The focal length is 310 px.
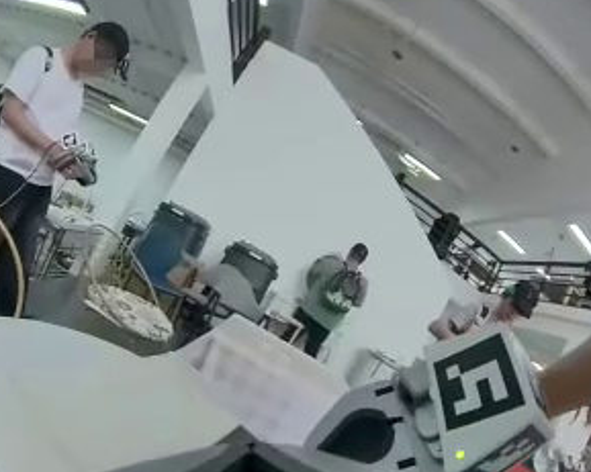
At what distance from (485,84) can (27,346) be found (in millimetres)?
7272

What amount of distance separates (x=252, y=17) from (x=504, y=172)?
22.328 ft

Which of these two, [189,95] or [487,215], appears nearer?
[189,95]

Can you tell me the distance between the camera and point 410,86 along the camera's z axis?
6588 millimetres

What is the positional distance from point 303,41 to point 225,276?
18.252 ft

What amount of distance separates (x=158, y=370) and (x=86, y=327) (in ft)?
6.707

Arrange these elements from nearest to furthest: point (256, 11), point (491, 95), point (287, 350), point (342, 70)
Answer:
point (287, 350)
point (256, 11)
point (491, 95)
point (342, 70)

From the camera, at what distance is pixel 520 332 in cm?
491.2

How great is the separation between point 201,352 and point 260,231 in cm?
294.4

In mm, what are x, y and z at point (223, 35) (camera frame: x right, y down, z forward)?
(-655, -2048, 2886)

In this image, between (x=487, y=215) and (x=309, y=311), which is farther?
(x=487, y=215)

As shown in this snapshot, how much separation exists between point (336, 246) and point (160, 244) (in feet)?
7.093

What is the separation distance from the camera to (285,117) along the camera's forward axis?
13.090 feet

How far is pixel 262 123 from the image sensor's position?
393.8cm

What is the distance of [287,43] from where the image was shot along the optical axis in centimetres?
567.0

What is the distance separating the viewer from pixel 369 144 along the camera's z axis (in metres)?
4.144

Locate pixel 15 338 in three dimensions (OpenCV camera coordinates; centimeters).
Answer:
(-37.6, 12.4, 29.9)

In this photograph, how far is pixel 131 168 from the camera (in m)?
2.806

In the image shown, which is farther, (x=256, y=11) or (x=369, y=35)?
(x=369, y=35)

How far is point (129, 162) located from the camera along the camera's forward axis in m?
2.806

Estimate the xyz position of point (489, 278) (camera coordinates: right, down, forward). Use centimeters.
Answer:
(411.7, 77.2, 608.0)

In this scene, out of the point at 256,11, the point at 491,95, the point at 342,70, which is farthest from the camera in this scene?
the point at 342,70

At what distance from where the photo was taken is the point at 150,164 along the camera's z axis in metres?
2.861
